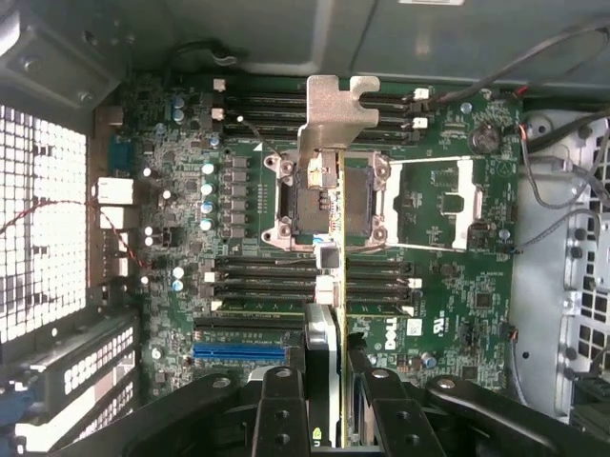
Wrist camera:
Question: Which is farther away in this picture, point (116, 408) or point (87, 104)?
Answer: point (116, 408)

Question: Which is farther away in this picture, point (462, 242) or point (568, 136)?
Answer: point (568, 136)

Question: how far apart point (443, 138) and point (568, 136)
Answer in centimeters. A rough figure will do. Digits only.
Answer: 11

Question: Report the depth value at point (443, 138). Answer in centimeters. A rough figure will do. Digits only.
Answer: 28

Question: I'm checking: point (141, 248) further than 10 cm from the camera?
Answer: Yes

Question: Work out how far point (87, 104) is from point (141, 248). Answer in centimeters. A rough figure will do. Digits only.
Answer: 11

